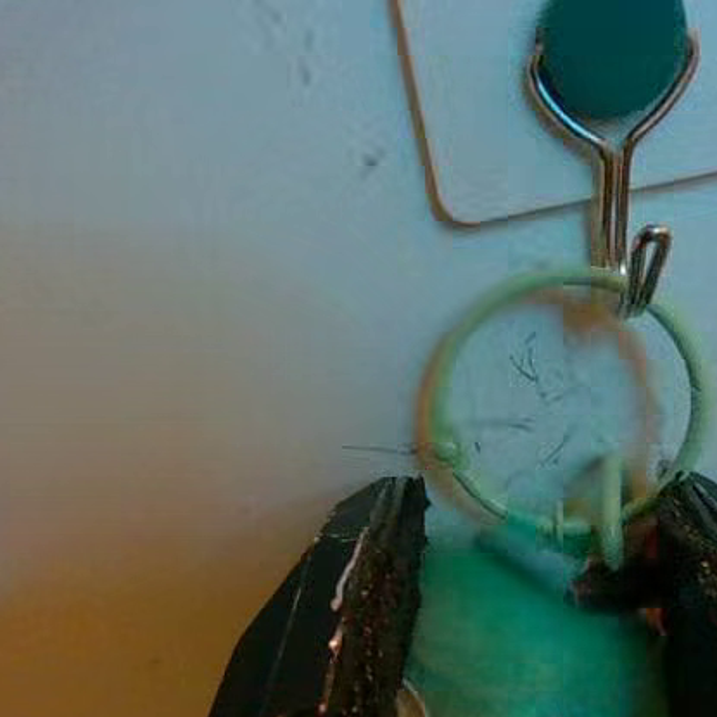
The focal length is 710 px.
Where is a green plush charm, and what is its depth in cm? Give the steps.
Location: (615, 52)
Edge pixels: (543, 59), (685, 59)
Apparent size = 685 - 543 = 142 px
Actual size ≈ 1.9 cm
Depth = focal length × actual size / apparent size = 710 × 1.9 / 142 = 9.5 cm
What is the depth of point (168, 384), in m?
0.101
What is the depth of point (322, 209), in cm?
9.6
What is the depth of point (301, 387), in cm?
10.3
